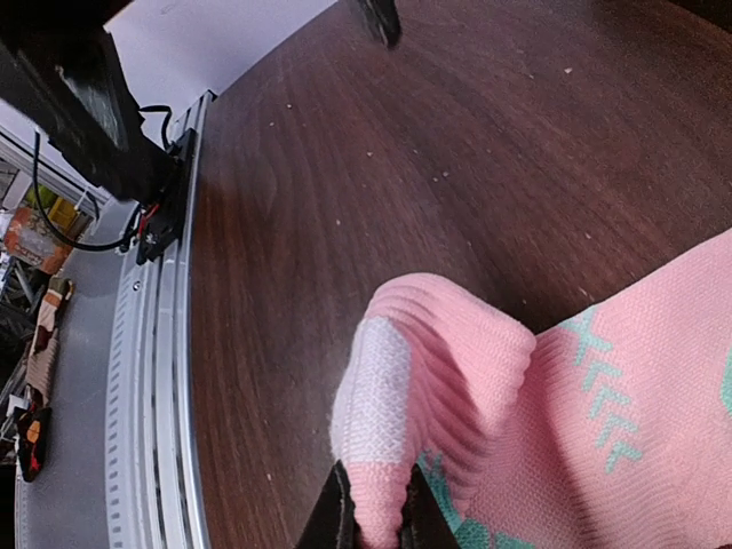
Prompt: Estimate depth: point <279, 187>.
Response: Depth: 10.4 in.

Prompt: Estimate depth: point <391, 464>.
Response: Depth: 2.8 in.

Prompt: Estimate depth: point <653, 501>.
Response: Depth: 3.1 in.

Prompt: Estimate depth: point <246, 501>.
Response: Depth: 6.4 in.

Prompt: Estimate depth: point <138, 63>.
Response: Depth: 17.5 in.

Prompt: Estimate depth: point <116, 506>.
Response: Depth: 8.2 in.

